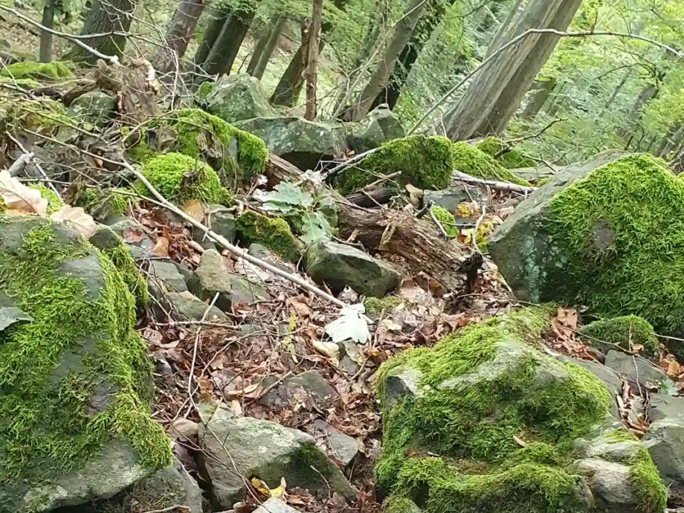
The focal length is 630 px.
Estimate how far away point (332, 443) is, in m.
3.10
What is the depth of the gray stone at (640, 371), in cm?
372.1
